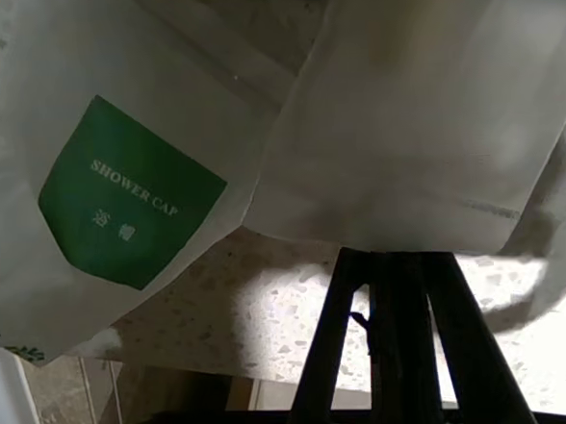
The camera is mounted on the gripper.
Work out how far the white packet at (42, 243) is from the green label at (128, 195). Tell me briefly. I'd say 2.0 cm.
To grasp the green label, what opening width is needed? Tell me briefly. Somewhere near 2.8 cm.
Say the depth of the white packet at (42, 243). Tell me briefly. About 12.0 cm from the camera.
